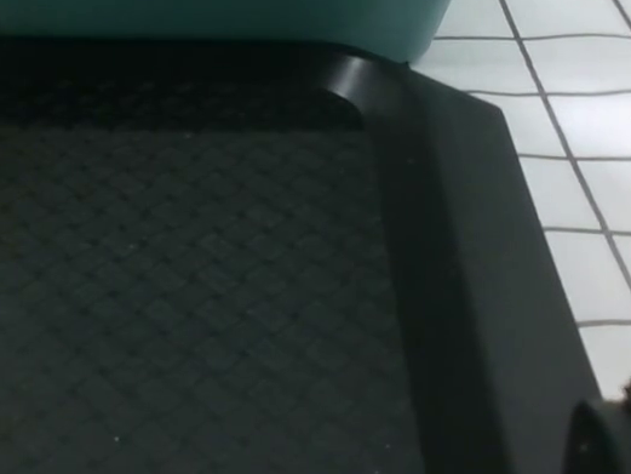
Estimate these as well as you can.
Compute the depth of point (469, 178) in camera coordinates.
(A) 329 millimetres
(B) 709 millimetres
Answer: (A)
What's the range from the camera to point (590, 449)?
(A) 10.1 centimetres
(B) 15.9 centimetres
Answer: (A)
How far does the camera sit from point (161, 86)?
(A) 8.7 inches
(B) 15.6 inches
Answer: (B)
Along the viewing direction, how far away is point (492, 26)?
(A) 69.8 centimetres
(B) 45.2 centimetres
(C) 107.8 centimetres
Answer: (B)
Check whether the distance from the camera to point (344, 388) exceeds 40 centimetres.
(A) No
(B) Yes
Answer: (A)
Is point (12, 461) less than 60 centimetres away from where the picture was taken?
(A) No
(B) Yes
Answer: (B)
